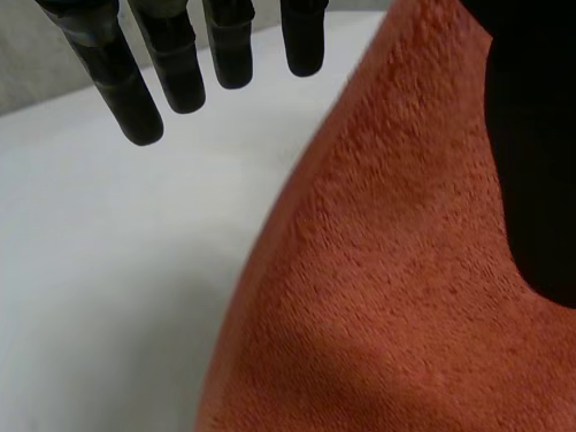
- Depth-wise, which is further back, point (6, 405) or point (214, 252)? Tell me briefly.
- Comparing how far point (6, 405) and point (214, 252) are from the camera, the farther is point (214, 252).
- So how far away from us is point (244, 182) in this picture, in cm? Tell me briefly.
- Point (244, 182) lies at roughly 31.9 cm from the camera.
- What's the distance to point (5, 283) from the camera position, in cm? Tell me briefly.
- The distance between the lens and point (5, 283) is 25.8 cm.
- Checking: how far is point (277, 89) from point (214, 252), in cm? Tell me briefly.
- Between point (277, 89) and point (214, 252), the distance is 30.1 cm.
